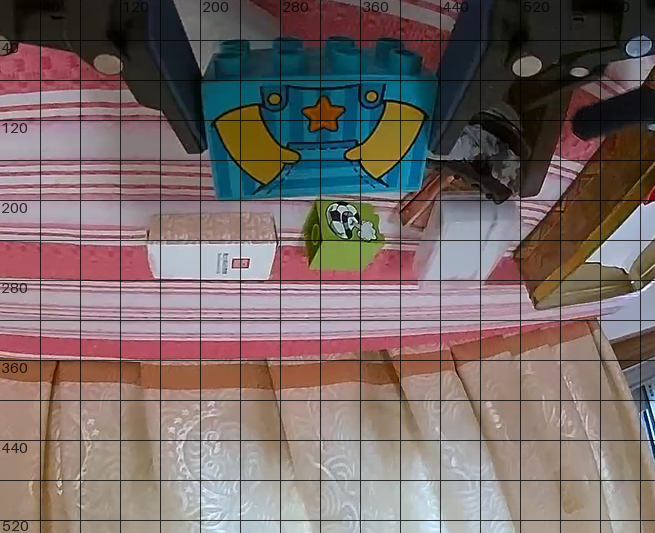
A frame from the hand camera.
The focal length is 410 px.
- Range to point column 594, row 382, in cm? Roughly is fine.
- Looks like 54cm.
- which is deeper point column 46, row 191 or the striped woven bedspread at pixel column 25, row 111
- I think point column 46, row 191.
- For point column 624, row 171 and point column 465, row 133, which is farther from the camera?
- Point column 624, row 171, I'd say.
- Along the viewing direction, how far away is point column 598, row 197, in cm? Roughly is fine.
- 24cm or so.
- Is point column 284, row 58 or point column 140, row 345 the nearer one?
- Pretty sure it's point column 284, row 58.
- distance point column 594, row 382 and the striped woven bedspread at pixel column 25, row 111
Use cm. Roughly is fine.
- About 75cm, straight-line.
